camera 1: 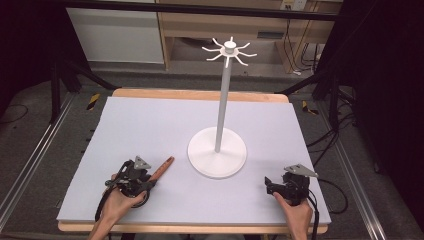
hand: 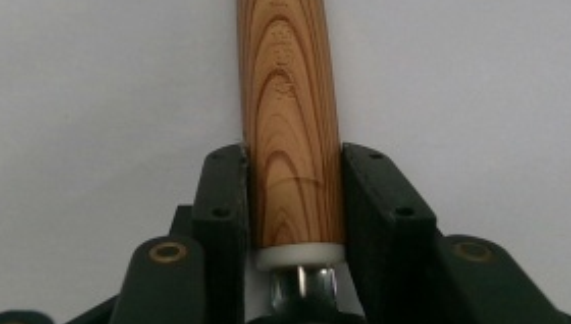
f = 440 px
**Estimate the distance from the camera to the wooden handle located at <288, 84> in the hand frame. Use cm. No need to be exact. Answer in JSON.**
{"value_cm": 9}

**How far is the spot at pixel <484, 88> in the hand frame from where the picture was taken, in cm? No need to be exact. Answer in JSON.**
{"value_cm": 13}

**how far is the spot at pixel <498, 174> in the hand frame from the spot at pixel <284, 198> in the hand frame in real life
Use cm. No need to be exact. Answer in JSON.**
{"value_cm": 7}

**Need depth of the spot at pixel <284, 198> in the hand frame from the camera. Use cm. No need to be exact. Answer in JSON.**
{"value_cm": 9}

